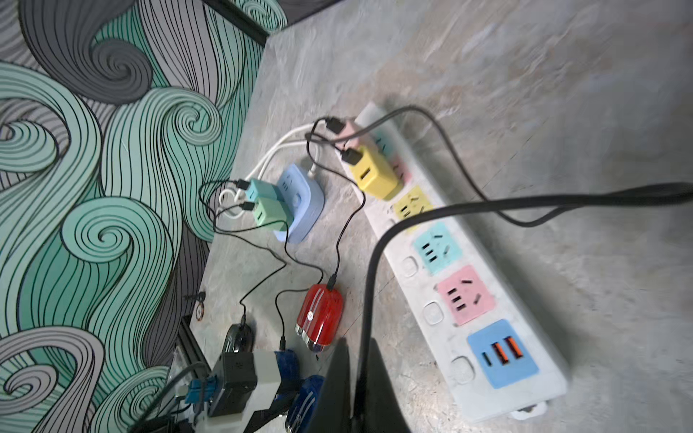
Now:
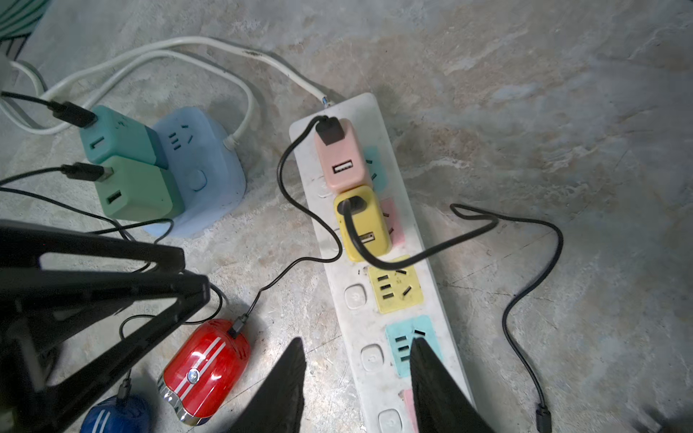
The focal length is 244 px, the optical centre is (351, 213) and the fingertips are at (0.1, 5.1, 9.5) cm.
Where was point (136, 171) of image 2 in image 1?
[267, 202]
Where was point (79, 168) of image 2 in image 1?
[245, 203]
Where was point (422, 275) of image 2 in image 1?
[429, 194]
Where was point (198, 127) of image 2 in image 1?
[293, 174]
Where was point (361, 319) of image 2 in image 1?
[396, 243]
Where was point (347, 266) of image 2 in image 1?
[380, 211]
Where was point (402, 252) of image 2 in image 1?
[412, 185]
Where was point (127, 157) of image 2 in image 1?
[263, 197]
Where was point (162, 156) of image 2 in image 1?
[281, 196]
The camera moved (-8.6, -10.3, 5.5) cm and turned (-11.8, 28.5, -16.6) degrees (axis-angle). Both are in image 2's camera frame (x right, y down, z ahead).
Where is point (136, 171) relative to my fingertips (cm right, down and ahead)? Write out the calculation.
Match in image 1: (267, 202)
Lens distortion: small
With the camera's turn undone = (267, 202) rotated by (11.8, -28.5, 16.6) degrees = (97, 77)
Parallax in y = 77 - 171 = -94 px
Pixels from centre = 77 - 213 = -136 px
Depth = (focal length × move down - pixels from centre × move ahead) / parallax = (244 × (-10.3) - (-136) × 5.5) / (-94) = (-2513.2 - (-748)) / (-94) = -1765.2 / (-94) = 18.8 cm
Right of the camera ≈ -16.7 cm
Down from the camera ≈ -3.0 cm
Offset = (right, down, depth) - fingertips = (-16.7, -3.0, 18.8) - (0.1, 5.1, 9.5) = (-16.8, -8.1, 9.3) cm
Between the fingers? no
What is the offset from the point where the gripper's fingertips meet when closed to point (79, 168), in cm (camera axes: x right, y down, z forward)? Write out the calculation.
Match in image 1: (245, 203)
Lens distortion: small
With the camera's turn undone = (245, 203) rotated by (11.8, -28.5, 16.6) degrees = (50, 61)
Parallax in y = 61 - 168 = -107 px
Pixels from centre = 61 - 213 = -152 px
Depth = (focal length × move down - pixels from centre × move ahead) / parallax = (244 × (-10.3) - (-152) × 5.5) / (-107) = (-2513.2 - (-836)) / (-107) = -1677.2 / (-107) = 15.7 cm
Right of the camera ≈ -17.6 cm
Down from the camera ≈ -2.7 cm
Offset = (right, down, depth) - fingertips = (-17.6, -2.7, 15.7) - (0.1, 5.1, 9.5) = (-17.7, -7.8, 6.2) cm
Between the fingers? no
